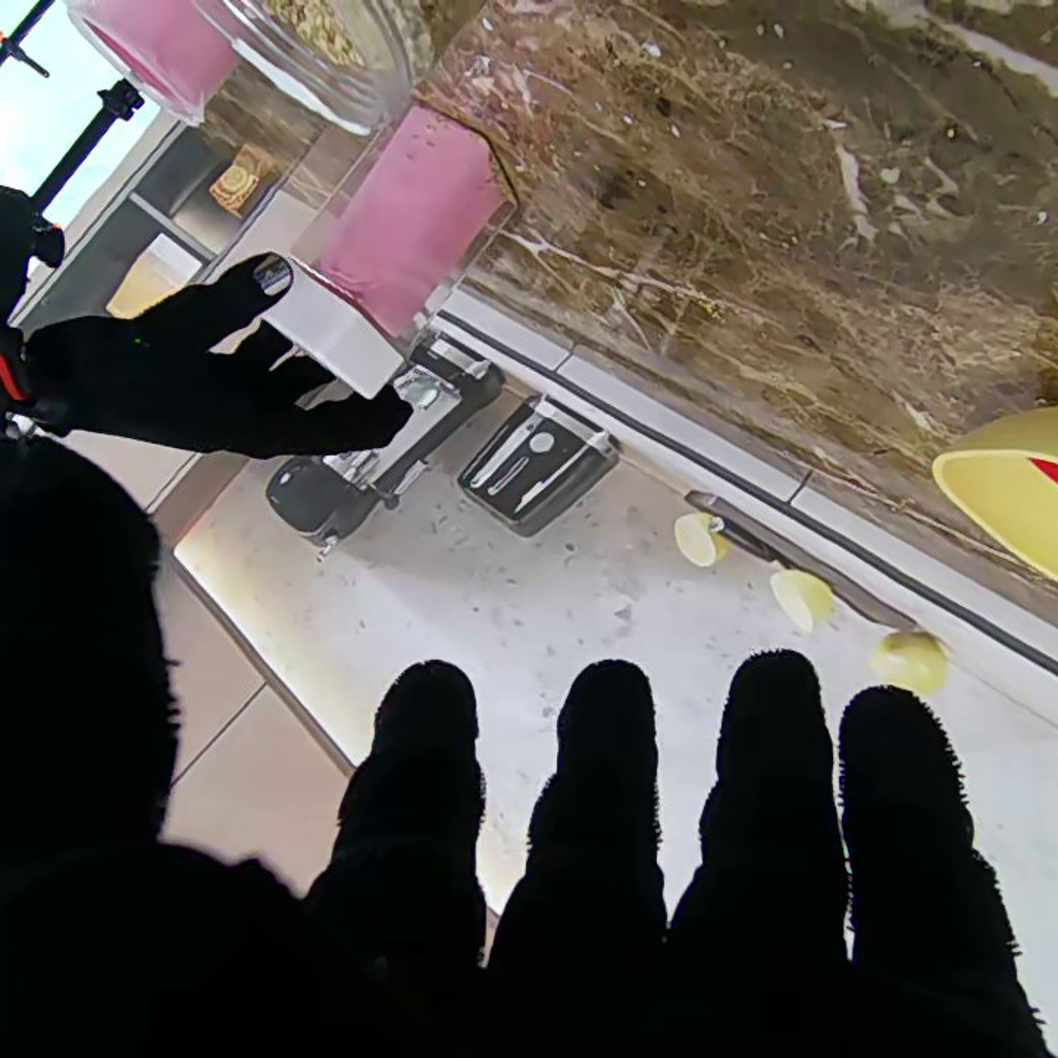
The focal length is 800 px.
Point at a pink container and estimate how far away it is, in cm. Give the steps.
Location: (428, 200)
Opposite edges: (362, 182), (465, 258)
Size in the image = sqrt((465 - 362)^2 + (258 - 182)^2) = 128 px
Physical size ≈ 6.2 cm
Depth = focal length * physical size / size in the image = 800 * 6.2 / 128 = 38.8 cm
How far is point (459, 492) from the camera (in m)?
0.66
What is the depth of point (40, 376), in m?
0.36
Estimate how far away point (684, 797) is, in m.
0.49
